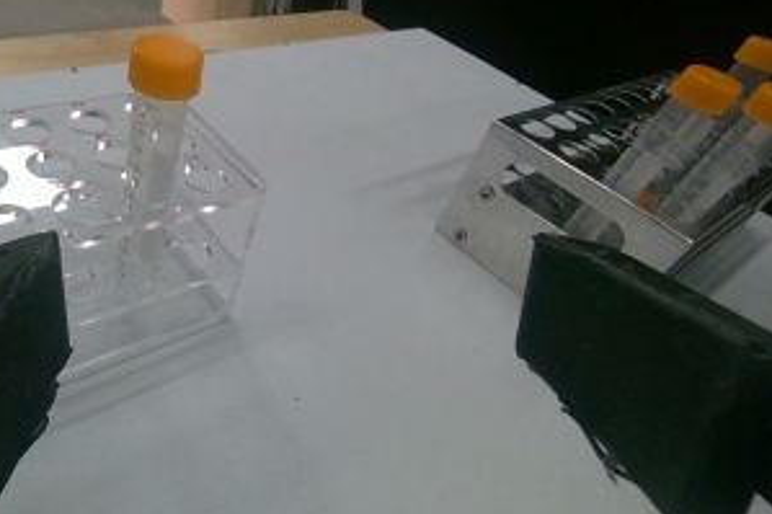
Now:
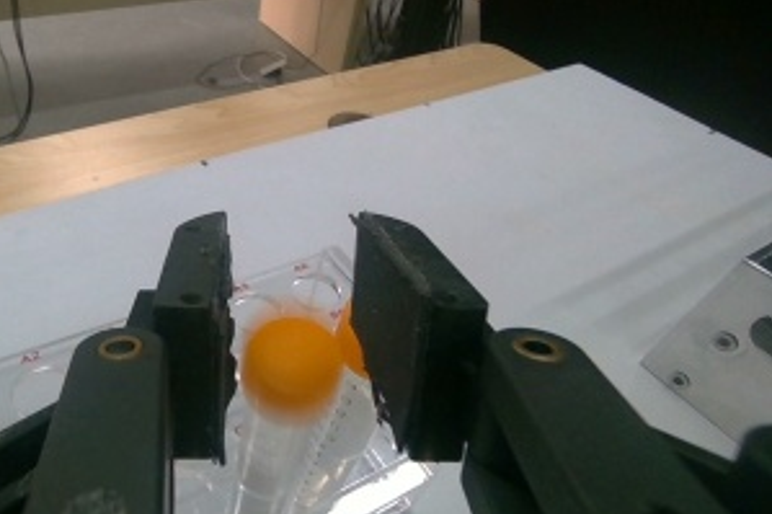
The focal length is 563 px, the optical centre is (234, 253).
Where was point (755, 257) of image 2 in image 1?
[504, 120]
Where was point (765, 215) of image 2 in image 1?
hidden
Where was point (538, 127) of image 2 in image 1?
[380, 69]
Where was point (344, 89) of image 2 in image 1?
[216, 32]
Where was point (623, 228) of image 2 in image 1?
[437, 141]
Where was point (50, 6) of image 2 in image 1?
out of view
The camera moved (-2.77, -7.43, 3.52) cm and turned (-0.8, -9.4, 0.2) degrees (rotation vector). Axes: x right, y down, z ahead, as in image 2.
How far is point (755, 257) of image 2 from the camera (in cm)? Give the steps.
Match in image 1: (504, 120)
Lens distortion: small
Without the rotation = (504, 120) rotated by (0.8, 9.4, -0.2) degrees = (629, 97)
Shift in y = 97 - 257 = -160 px
Pixels from centre = 97 - 253 = -156 px
Depth = (focal length * move down - pixels from centre * move ahead) / shift = (563 * (-7.43) - (-156) * 3.52) / (-160) = (-4183.09 - (-549.12)) / (-160) = -3633.97 / (-160) = 22.7 cm
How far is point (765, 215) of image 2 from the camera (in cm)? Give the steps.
Match in image 1: hidden, so can't triangulate
Estimated depth ~ 36.9 cm
